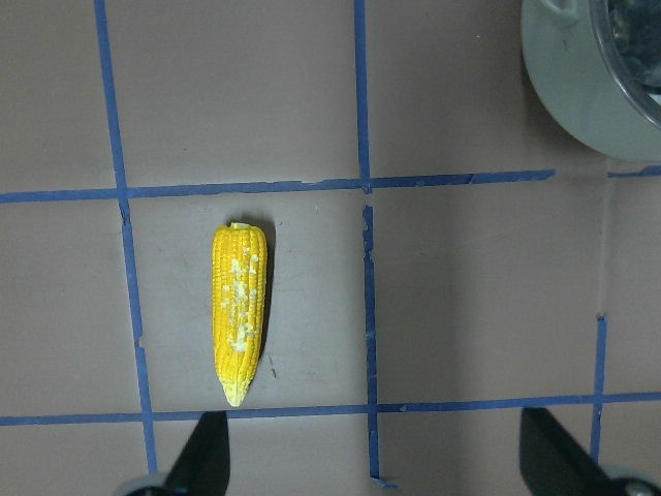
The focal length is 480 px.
The corn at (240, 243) lies roughly 301 mm from the fingertips.
